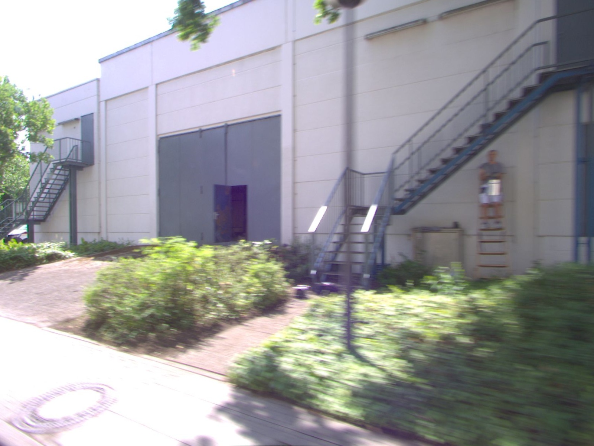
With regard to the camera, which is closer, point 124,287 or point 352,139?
point 352,139

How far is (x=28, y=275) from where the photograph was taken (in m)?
9.05

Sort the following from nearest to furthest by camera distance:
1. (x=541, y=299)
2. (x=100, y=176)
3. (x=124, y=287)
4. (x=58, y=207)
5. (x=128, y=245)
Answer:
(x=541, y=299) → (x=124, y=287) → (x=128, y=245) → (x=100, y=176) → (x=58, y=207)

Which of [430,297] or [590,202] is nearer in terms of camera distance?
[430,297]

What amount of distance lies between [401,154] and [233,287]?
19.5ft

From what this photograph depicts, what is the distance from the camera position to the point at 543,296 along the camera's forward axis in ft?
10.5

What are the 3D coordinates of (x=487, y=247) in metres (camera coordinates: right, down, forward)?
(4.48, 0.57, 8.89)

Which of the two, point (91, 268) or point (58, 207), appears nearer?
point (91, 268)

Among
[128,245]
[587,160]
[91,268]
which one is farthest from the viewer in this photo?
[128,245]

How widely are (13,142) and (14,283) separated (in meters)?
5.08

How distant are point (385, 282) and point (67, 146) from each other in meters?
17.2

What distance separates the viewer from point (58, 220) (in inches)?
698

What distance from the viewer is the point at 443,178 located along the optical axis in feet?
29.4

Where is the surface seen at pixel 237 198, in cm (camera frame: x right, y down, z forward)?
(-247, -99, 1507)

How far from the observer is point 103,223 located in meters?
16.1

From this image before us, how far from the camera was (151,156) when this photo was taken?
1445 centimetres

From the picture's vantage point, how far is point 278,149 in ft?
38.4

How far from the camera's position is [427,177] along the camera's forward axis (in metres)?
9.43

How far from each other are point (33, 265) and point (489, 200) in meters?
12.6

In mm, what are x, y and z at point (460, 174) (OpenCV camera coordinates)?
(3957, -1128, 9160)

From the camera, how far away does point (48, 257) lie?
440 inches

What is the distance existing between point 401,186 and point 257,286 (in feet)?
17.1

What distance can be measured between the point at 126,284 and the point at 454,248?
7293mm
